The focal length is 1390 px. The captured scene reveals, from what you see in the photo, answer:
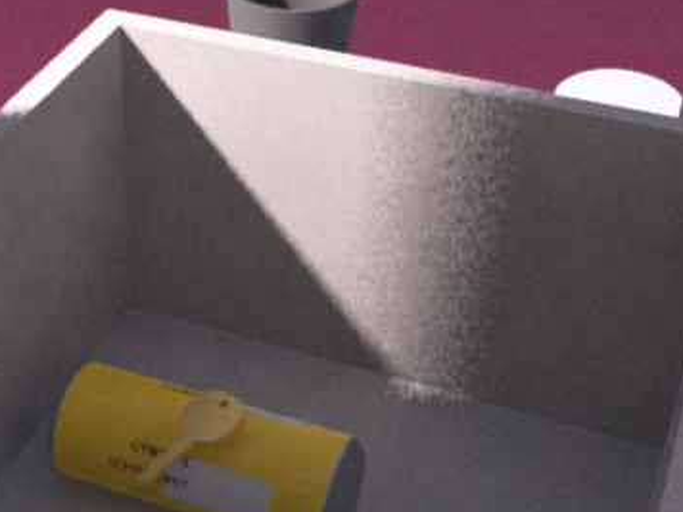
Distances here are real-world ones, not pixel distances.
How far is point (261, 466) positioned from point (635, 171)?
0.651 feet

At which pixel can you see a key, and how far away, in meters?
(200, 430), 0.584 meters

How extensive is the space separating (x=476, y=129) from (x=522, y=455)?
160 mm

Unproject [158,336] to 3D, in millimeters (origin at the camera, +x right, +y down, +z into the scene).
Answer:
(-95, 42, 722)

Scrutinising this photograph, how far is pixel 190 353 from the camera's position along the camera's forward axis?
2.336ft

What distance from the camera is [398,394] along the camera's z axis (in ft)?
2.287

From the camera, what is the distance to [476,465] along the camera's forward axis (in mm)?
660

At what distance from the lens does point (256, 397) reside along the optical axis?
27.08 inches

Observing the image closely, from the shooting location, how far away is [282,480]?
580 millimetres

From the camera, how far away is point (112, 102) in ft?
2.149

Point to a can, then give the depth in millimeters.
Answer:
[217,482], 586 millimeters

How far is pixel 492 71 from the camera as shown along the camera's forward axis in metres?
2.635

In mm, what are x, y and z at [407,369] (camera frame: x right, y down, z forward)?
(32, 56, 701)

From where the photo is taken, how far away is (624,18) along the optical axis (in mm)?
2837
